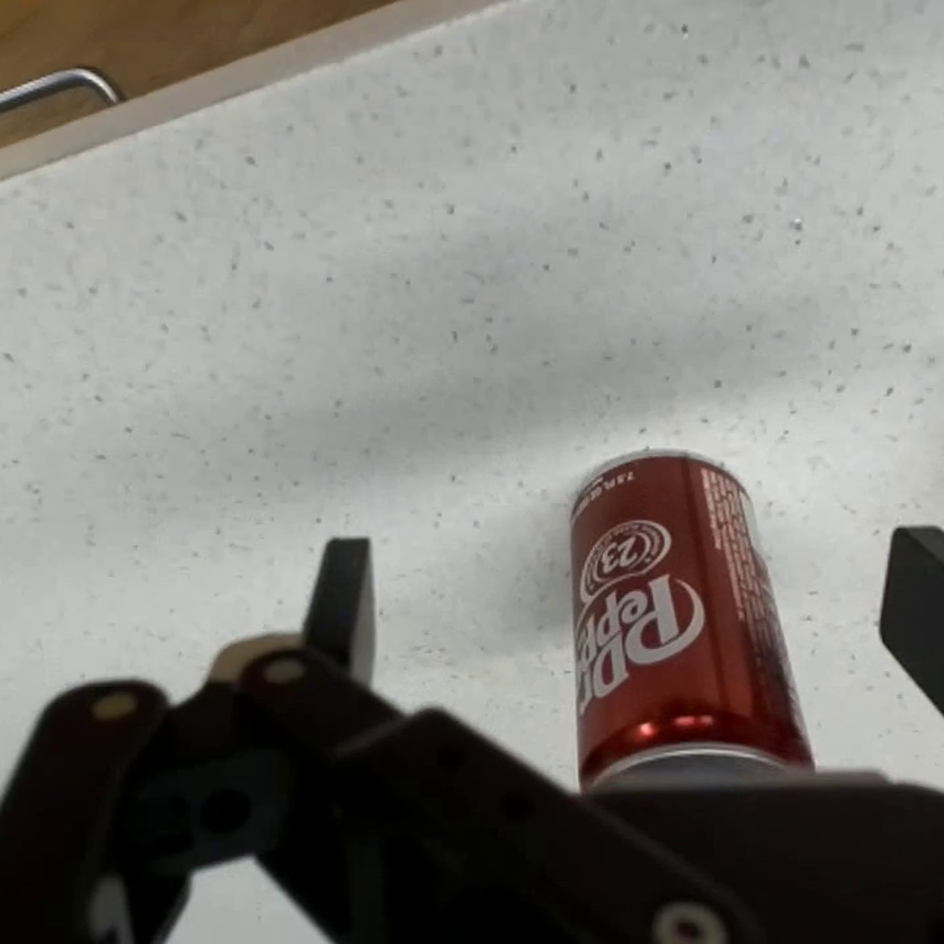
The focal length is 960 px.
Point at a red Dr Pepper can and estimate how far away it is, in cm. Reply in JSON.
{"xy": [683, 673], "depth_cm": 22.8}
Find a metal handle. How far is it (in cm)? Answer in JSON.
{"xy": [78, 76], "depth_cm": 35.2}
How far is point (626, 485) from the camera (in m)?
0.283
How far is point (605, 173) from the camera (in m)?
0.235
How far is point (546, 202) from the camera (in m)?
0.242
